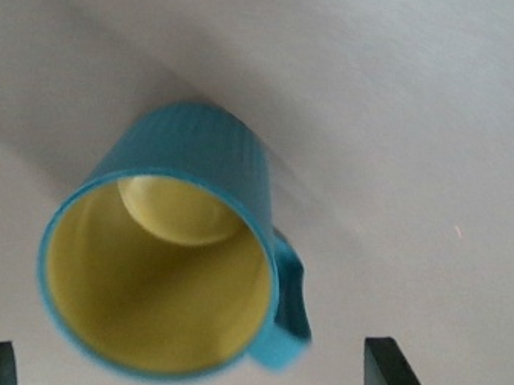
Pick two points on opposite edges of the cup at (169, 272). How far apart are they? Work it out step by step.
True size ~ 10.7 cm
Edge pixels: (148, 113), (184, 380)
Size in the image = sqrt((184 - 148)**2 + (380 - 113)**2) = 269 px
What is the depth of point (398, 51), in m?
0.253
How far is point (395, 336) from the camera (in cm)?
29.7
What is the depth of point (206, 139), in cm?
22.1
